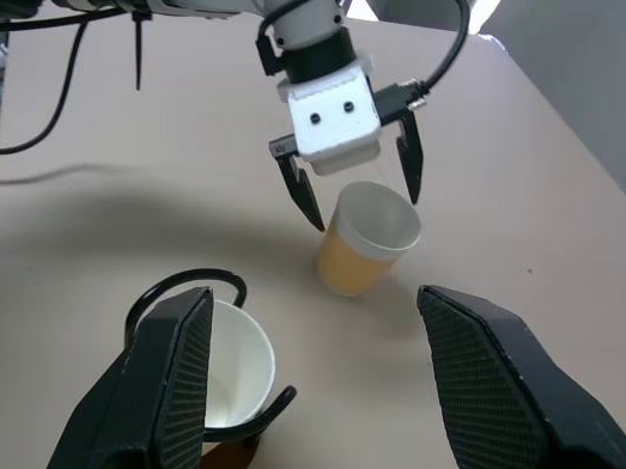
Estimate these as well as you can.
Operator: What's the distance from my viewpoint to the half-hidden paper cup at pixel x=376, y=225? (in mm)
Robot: 399mm
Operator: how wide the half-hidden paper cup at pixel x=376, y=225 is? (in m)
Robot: 0.060m
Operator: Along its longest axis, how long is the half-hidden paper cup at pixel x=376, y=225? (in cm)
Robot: 9.7cm
